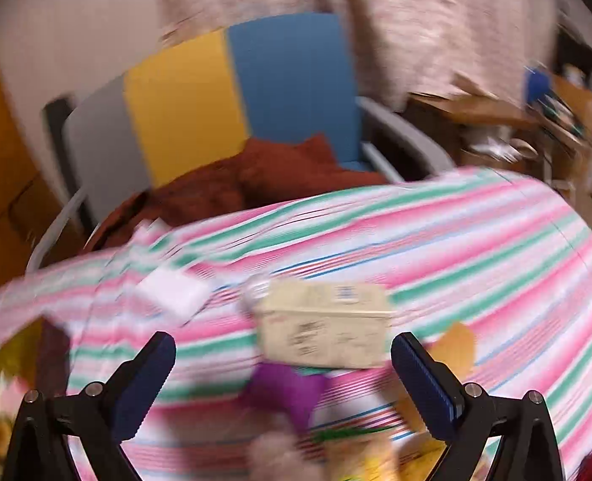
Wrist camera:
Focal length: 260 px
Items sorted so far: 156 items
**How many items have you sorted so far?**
I have sorted 156 items so far.

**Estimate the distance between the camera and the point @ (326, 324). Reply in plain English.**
Along the camera's viewing axis, the point @ (326, 324) is 17.6 centimetres out.

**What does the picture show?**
It shows your gripper above an assortment of small objects on a striped cloth, with a colourful chair behind.

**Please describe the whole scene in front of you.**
Two dark gripper fingers reach in from the bottom of the view, over a surface covered with a pink, green, white and blue striped cloth. Several small items lie on it, including a cream-coloured boxy object, something purple and some yellow things. Behind it is a chair with a grey, yellow and blue back and a brown cloth draped over it, with a blurry wooden piece of furniture off to the right.

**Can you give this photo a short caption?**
A robot's gripper reaches over small items scattered on a striped cloth.

